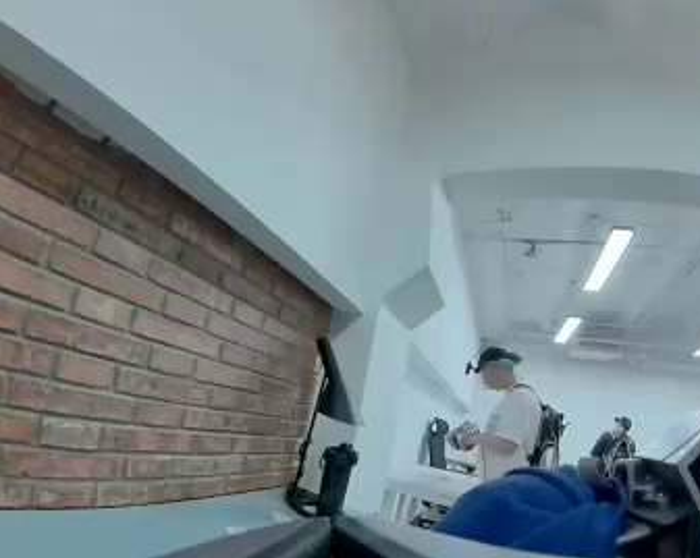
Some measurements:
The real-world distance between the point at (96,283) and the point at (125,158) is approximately 10.0 inches.
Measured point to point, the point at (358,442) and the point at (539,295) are 181.0 inches apart.
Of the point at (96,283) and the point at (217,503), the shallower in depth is the point at (96,283).
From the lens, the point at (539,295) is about 178.9 inches away.
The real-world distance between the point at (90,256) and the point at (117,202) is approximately 4.7 inches.
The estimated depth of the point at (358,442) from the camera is 39.1 inches.
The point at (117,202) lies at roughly 20.7 inches from the camera.
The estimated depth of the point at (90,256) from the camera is 18.7 inches.
